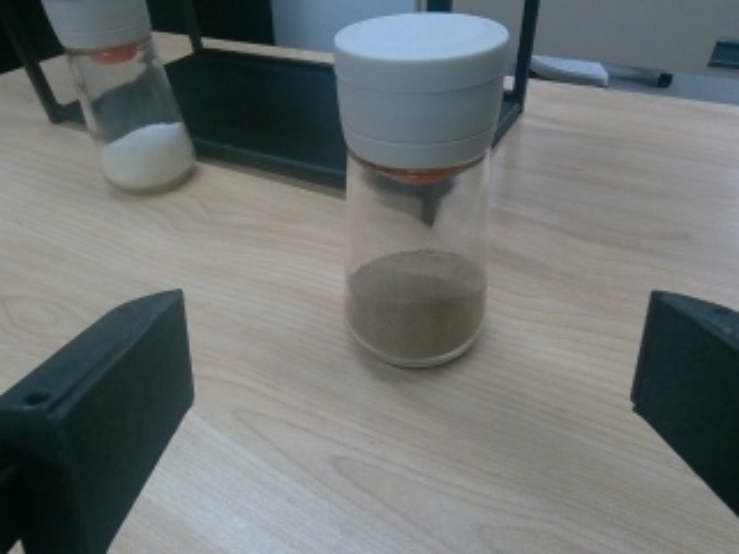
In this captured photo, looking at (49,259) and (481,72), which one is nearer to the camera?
(481,72)

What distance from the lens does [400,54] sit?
0.16m

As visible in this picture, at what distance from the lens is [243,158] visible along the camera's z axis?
0.38 metres

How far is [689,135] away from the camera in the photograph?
0.43 meters

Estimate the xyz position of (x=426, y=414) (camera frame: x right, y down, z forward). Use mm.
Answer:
(25, 61, 223)

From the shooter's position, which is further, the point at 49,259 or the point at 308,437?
the point at 49,259

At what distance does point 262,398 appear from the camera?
0.747 feet

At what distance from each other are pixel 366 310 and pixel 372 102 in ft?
0.32

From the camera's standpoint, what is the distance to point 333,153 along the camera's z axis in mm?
371

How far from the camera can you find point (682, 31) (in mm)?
1301

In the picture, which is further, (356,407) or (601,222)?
(601,222)

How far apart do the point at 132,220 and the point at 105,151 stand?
0.189 ft

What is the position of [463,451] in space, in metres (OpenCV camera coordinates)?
(0.039, 0.073, 0.209)

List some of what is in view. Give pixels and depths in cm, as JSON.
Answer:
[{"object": "rack", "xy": [259, 105], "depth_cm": 45.0}, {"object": "brown-powder jar", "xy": [421, 195], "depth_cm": 18.9}, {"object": "white-powder jar", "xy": [125, 98], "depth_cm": 33.6}]

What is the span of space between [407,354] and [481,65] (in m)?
0.13

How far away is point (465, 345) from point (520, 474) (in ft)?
0.20

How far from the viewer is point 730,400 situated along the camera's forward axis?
73mm

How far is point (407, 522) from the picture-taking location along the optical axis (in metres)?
0.19
